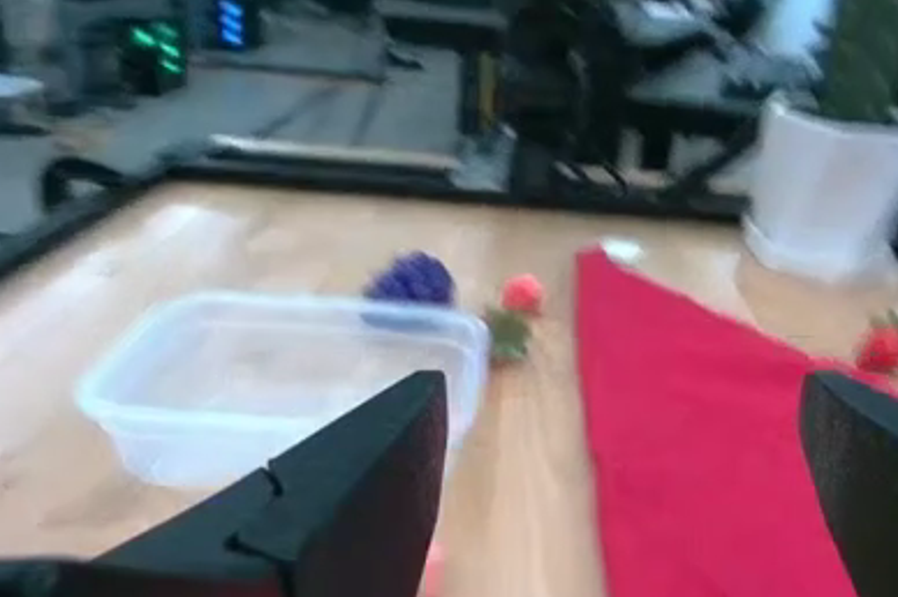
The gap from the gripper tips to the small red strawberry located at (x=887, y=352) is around 44.9 cm.
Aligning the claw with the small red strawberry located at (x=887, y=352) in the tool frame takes 20.9 cm to the right and 16.3 cm down.
